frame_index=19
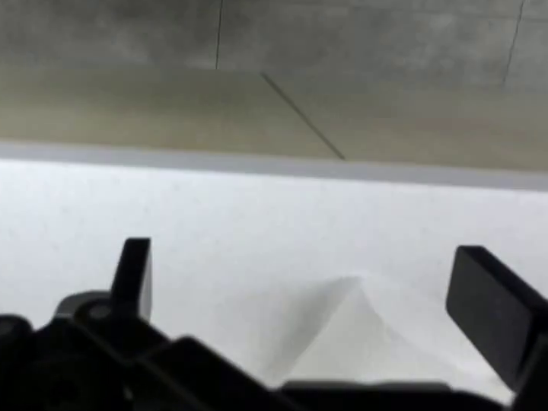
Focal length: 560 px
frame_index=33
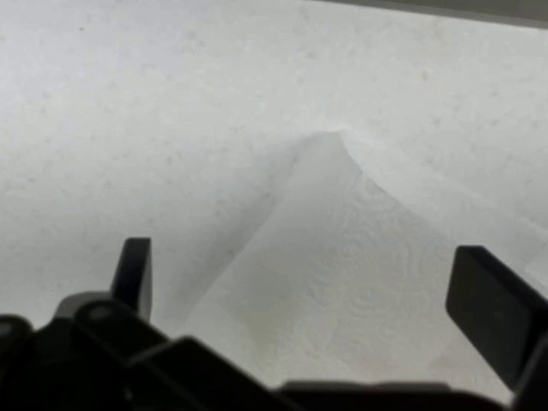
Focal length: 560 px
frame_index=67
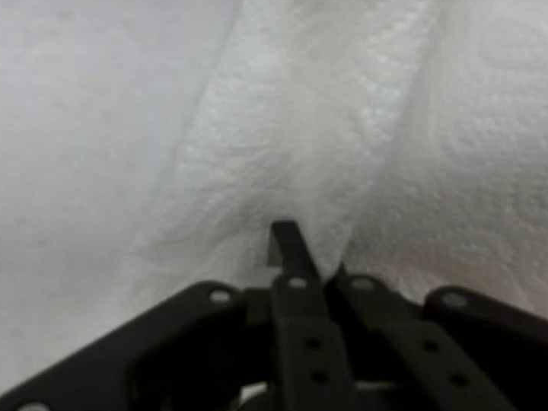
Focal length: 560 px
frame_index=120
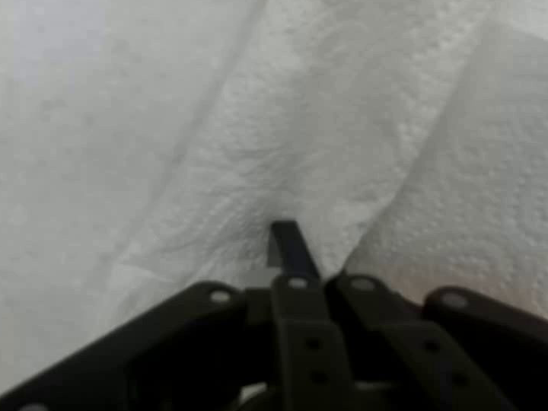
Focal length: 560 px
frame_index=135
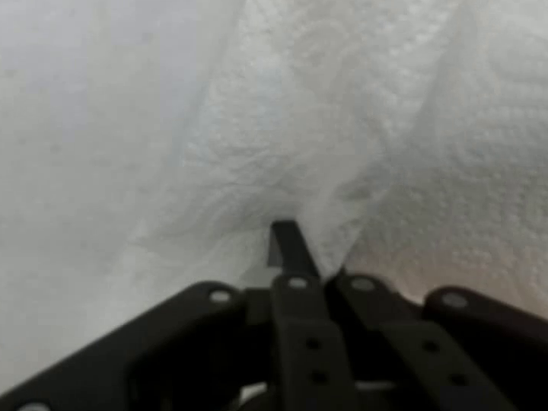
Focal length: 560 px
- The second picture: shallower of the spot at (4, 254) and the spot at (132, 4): the spot at (132, 4)
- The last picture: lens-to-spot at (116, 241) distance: 186 mm
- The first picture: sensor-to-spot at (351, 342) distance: 356 mm
